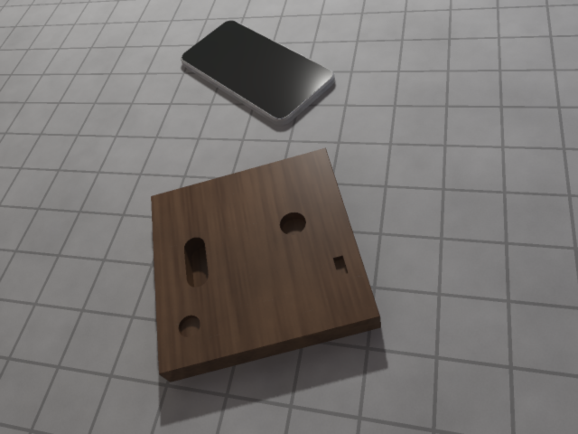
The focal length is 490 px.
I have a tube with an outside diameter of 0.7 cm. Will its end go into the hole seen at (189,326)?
Yes.

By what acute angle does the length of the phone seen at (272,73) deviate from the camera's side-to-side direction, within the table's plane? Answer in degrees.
45°.

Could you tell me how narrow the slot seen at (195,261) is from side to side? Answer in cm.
1.6 cm.

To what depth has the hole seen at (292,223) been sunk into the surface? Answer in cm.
0.9 cm.

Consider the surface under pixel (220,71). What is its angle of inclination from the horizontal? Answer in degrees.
0°.

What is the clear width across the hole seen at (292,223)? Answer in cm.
1.9 cm.

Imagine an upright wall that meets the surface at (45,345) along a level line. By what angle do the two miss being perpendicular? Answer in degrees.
0°.

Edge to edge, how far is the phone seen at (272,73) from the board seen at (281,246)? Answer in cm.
5.3 cm.

